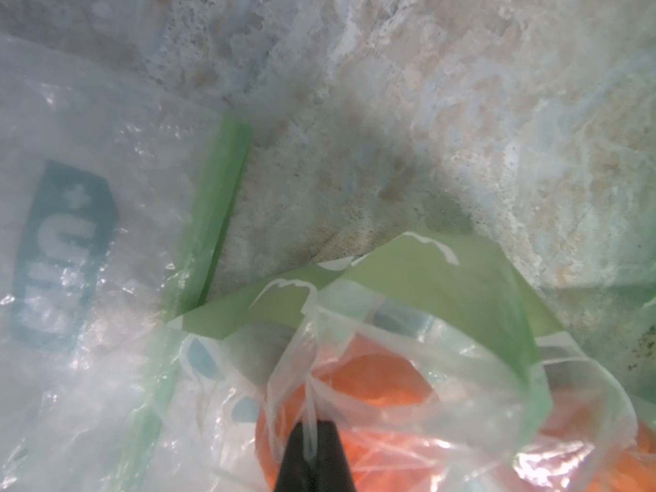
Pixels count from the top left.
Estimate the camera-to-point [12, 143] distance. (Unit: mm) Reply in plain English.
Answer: 101 mm or so.
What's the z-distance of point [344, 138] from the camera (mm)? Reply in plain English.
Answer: Around 123 mm.
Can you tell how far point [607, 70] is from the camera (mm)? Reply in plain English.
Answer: It's about 137 mm away.
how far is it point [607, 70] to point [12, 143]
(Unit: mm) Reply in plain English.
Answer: roughly 224 mm
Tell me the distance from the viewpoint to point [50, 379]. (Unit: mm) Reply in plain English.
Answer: 124 mm.
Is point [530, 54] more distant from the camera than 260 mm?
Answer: No
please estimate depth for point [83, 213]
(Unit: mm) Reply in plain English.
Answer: Its depth is about 110 mm.
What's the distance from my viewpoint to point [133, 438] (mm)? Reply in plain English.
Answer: Point [133, 438] sits about 138 mm away.
